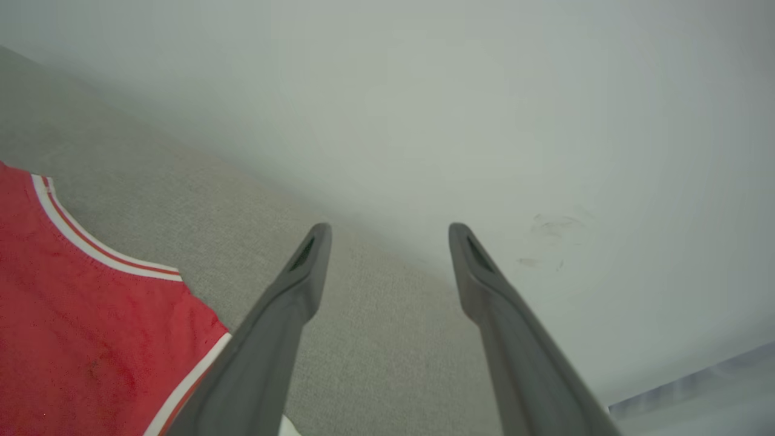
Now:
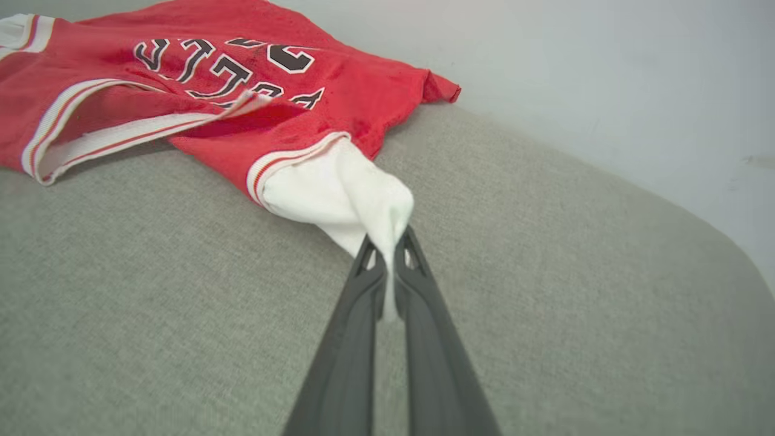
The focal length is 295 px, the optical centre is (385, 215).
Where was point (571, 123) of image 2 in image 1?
[413, 229]
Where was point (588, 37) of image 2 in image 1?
[417, 176]
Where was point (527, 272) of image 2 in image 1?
[339, 359]
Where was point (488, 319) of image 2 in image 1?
[303, 397]
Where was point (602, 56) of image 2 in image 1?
[427, 189]
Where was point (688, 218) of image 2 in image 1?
hidden
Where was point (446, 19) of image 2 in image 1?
[323, 146]
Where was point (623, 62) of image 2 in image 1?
[440, 194]
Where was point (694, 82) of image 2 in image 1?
[482, 212]
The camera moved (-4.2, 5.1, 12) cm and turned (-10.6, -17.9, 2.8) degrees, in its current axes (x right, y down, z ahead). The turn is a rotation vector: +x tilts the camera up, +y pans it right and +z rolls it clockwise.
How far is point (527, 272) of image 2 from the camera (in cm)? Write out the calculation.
Match in image 1: (339, 359)
Lens distortion: small
With the camera's turn undone = (339, 359) rotated by (10.6, 17.9, -2.8) degrees = (438, 296)
Shift in x = 438 - 527 = -89 px
Pixels from centre = 438 - 385 = 53 px
Depth = (focal length * move right - pixels from centre * move ahead) / shift = (295 * (-4.2) - 53 * 12) / (-89) = (-1239 - 636) / (-89) = -1875 / (-89) = 21.1 cm
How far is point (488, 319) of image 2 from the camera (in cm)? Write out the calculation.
Match in image 1: (303, 397)
Lens distortion: small
With the camera's turn undone = (303, 397) rotated by (10.6, 17.9, -2.8) degrees = (407, 326)
Shift in x = 407 - 488 = -81 px
Pixels from centre = 407 - 385 = 22 px
Depth = (focal length * move right - pixels from centre * move ahead) / shift = (295 * (-4.2) - 22 * 12) / (-81) = (-1239 - 264) / (-81) = -1503 / (-81) = 18.6 cm
